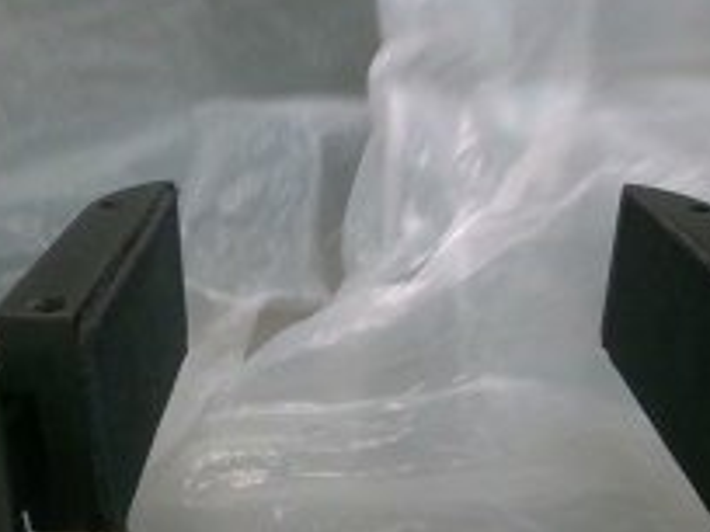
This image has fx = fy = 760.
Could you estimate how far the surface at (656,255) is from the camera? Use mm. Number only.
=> 99
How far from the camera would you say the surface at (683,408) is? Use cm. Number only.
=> 9.3
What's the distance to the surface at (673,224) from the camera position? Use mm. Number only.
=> 96
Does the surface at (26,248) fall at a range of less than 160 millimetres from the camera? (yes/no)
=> no
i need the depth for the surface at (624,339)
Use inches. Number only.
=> 4.3
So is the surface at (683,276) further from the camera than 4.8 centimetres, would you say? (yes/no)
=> yes
